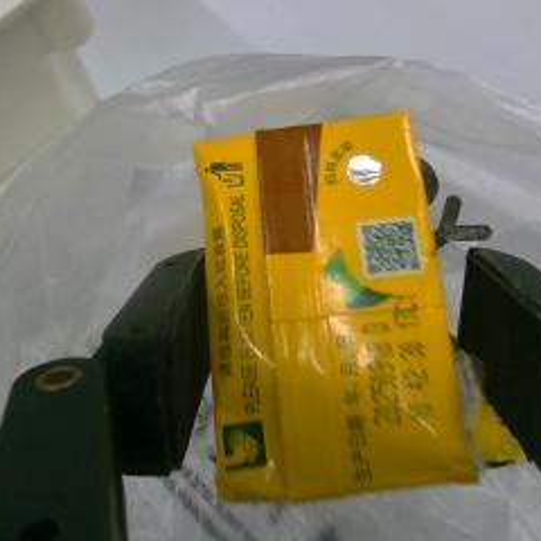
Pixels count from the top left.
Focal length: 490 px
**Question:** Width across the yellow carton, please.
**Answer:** Around 0.04m

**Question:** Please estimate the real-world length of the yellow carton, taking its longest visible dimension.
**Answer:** Around 0.06m

